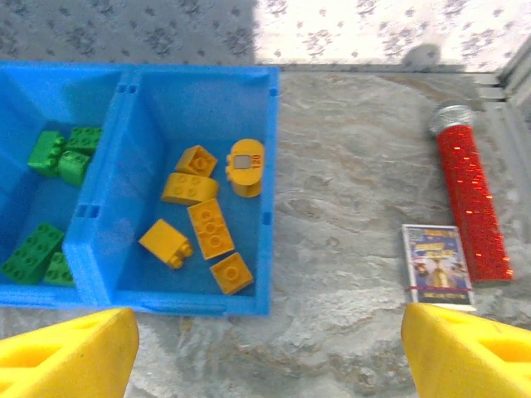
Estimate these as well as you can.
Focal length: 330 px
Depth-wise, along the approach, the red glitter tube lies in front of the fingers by 250 mm.
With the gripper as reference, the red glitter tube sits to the right.
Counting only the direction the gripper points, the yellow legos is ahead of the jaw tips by 238 mm.
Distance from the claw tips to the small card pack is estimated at 301 mm.
